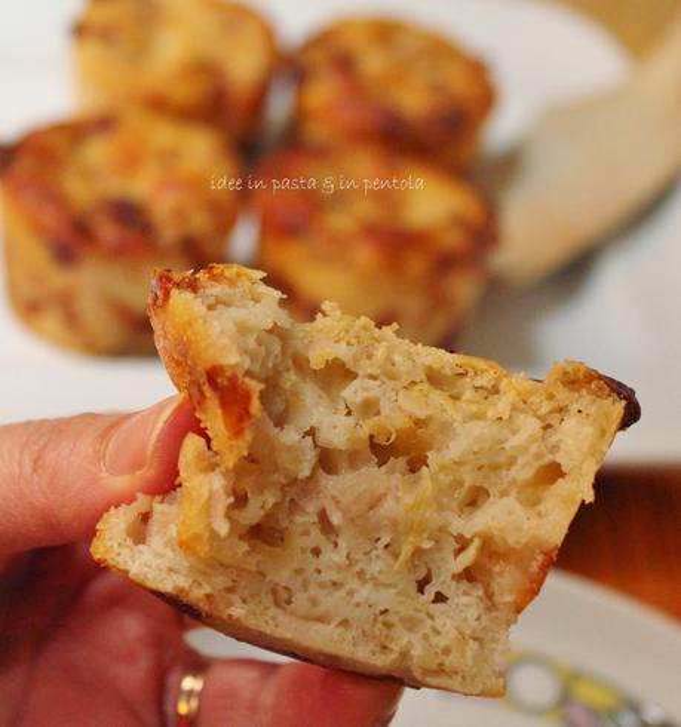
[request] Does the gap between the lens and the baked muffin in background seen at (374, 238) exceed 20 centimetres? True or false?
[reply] True
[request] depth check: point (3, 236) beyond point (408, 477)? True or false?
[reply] True
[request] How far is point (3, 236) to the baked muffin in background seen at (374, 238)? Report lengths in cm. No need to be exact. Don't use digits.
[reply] Ten centimetres
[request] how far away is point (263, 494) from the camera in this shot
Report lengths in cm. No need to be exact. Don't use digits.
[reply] Twenty-one centimetres
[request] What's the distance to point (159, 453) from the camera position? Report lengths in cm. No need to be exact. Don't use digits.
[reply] Twenty-two centimetres
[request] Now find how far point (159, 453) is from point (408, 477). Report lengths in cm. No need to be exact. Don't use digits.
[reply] Four centimetres
